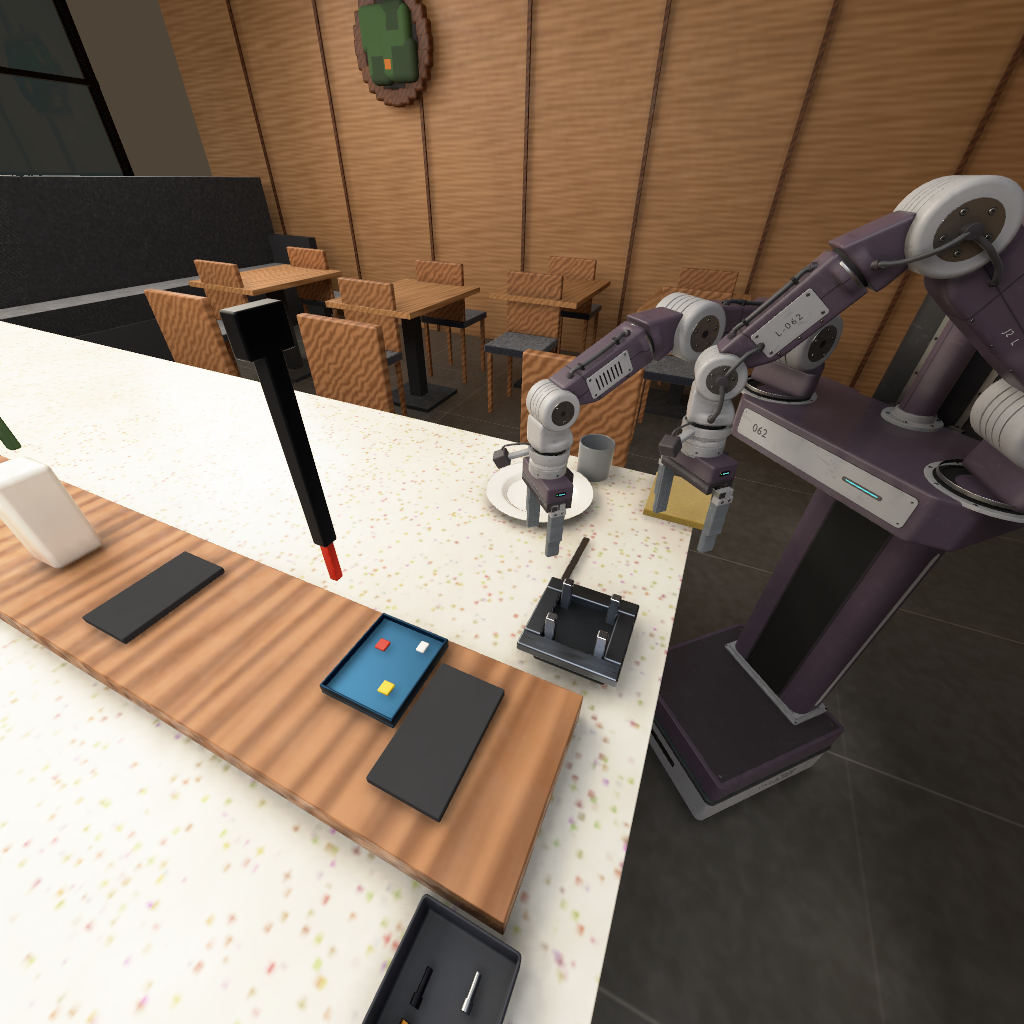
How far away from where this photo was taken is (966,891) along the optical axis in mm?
1130

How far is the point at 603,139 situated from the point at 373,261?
2653 millimetres

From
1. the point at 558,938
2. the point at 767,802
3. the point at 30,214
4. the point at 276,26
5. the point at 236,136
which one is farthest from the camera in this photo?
the point at 236,136

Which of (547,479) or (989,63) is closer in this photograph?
(547,479)

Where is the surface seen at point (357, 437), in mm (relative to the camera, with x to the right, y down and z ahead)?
(-457, -221, 1316)

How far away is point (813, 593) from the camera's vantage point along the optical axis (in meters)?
1.09

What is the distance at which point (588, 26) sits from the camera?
3.18 metres

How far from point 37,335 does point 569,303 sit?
2777mm

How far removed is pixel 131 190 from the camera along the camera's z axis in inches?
145.57

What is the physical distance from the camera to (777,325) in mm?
547

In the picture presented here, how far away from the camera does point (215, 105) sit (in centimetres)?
467.0

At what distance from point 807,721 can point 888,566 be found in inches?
22.11

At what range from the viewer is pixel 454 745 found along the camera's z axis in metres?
0.55

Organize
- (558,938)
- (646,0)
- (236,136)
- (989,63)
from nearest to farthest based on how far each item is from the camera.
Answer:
(558,938), (989,63), (646,0), (236,136)

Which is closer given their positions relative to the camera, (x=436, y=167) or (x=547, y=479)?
(x=547, y=479)

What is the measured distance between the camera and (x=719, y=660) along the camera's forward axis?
1377mm

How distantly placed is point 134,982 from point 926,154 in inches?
187.54

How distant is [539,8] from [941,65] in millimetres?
2632

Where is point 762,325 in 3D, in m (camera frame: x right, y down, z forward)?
(0.312, -0.232, 0.553)

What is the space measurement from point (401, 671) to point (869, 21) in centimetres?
442.1

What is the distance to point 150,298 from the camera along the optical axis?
2.43 m

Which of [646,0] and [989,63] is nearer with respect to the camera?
[989,63]

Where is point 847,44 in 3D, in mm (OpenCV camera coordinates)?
(2077, -2894, 2751)
